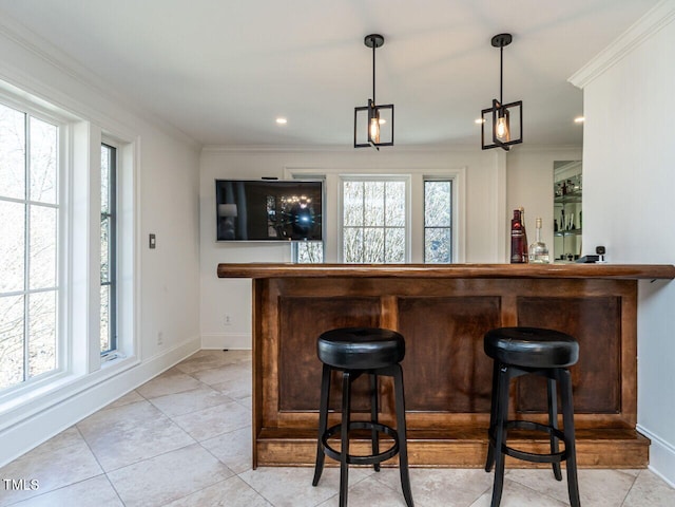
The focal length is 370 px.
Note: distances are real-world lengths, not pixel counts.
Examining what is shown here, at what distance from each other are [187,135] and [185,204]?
73 centimetres

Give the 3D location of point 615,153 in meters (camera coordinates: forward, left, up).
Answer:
(2.25, -1.67, 0.60)

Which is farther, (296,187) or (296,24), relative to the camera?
(296,187)

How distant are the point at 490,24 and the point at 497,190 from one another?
2548 millimetres

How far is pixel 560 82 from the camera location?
274 centimetres

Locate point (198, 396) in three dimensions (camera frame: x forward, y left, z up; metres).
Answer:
(2.98, 1.10, -1.14)

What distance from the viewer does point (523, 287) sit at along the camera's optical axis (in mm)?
1977

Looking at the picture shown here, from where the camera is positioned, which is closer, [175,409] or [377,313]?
[377,313]

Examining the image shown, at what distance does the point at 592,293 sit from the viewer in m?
1.99

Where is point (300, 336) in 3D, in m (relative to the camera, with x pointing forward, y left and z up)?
(2.02, 0.20, -0.45)

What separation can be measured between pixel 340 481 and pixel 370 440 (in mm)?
316

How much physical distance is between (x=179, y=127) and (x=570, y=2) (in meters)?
3.32

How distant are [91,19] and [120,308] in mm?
2154

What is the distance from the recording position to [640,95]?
205 centimetres

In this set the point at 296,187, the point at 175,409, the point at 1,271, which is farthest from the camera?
the point at 296,187

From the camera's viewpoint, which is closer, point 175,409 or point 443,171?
point 175,409

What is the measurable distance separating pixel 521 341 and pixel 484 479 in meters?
0.79

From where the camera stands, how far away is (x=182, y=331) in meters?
4.08

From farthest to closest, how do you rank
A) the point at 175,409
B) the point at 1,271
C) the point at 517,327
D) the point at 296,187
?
the point at 296,187
the point at 175,409
the point at 1,271
the point at 517,327

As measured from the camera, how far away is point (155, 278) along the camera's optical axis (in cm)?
354

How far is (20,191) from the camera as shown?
2.31 m

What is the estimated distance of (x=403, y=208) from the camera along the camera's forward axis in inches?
179

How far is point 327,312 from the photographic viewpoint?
2002mm
